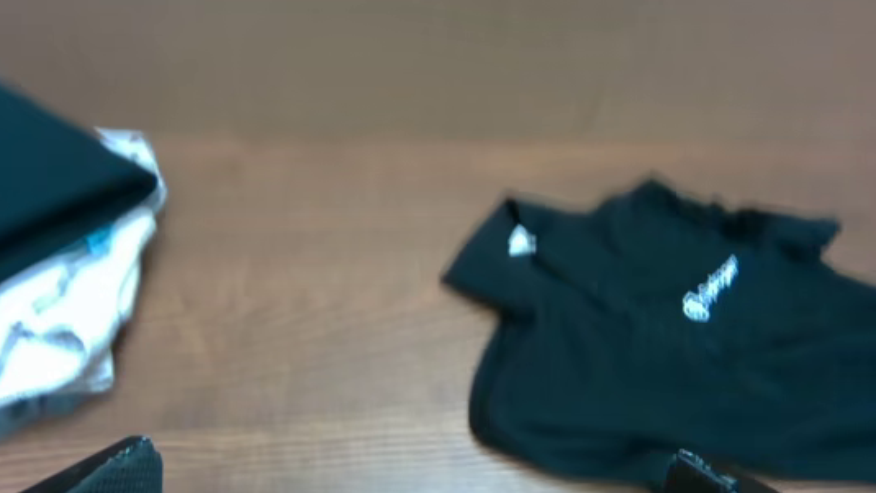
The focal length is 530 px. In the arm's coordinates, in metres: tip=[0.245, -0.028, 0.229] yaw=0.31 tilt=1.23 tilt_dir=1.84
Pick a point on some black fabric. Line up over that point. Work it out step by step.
Black fabric: pixel (786, 388)
Spot straight below the gripper: below the picture
Offset right in the picture ~ 0.330 m
Offset up in the picture ~ 0.191 m
Picture right, in the arm's axes = (cos(yaw), sin(yaw)) = (cos(0.31), sin(0.31)) = (0.952, 0.305)
Picture up, in the arm's axes = (-sin(yaw), cos(yaw)) = (-0.305, 0.952)
Move = offset right * picture right + offset up * picture up = 0.330 * (0.952, 0.305) + 0.191 * (-0.305, 0.952) = (0.256, 0.282) m
Target = tip + move = (0.245, -0.028) + (0.256, 0.282) = (0.501, 0.254) m
Length of the move = sqrt(0.256**2 + 0.282**2) = 0.381 m
Lined up before the move (within 0.02 m)? 0.381 >= 0.02, so no
